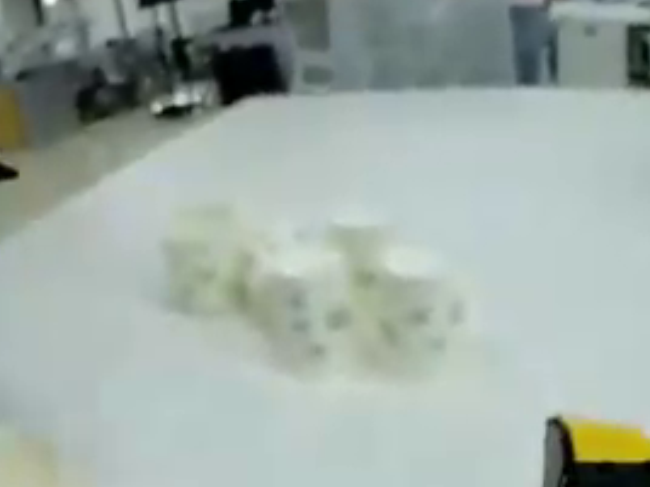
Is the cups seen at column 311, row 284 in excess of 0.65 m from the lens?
no
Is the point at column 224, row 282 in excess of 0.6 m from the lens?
no
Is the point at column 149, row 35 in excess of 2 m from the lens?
yes
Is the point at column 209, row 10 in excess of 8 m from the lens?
no
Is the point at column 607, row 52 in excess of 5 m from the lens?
no
